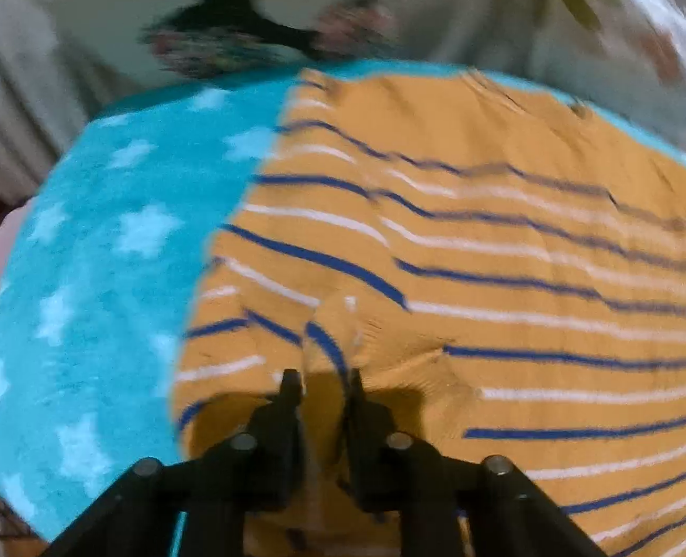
What depth would a depth sensor at the camera report for the spot at pixel (178, 411)? Roughly is fine. It's 14 cm away.
Quick one: depth of the spot at pixel (125, 349)? Roughly is fine. About 16 cm from the camera.
The spot at pixel (246, 365) vs the spot at pixel (426, 67), which is nearer the lens? I'd say the spot at pixel (246, 365).
What is the distance between the camera and the spot at pixel (85, 373)? Roughly is fine. The camera is 15 cm from the spot at pixel (85, 373).
